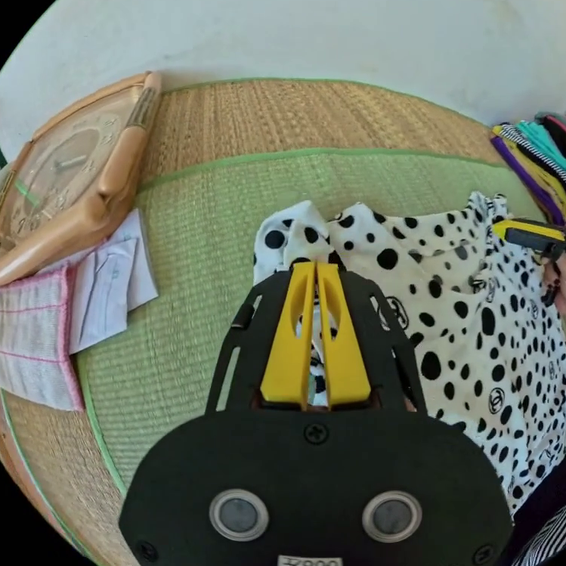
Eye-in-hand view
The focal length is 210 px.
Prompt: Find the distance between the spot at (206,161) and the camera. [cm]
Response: 25.6 cm

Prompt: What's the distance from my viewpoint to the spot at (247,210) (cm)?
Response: 23.6 cm

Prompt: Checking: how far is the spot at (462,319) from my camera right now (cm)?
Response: 20.3 cm

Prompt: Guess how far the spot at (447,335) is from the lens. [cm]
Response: 19.8 cm

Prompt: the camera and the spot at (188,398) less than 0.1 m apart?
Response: no

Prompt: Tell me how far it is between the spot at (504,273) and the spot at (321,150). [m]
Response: 0.371 m

